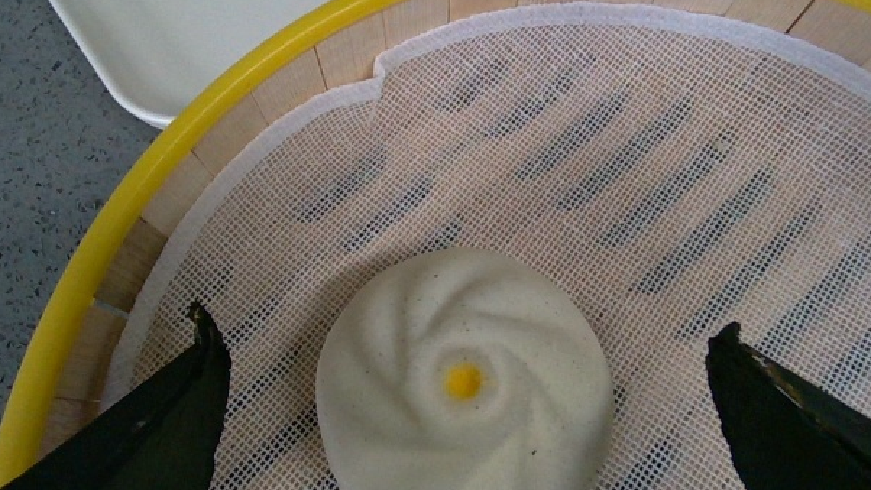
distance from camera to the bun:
9cm
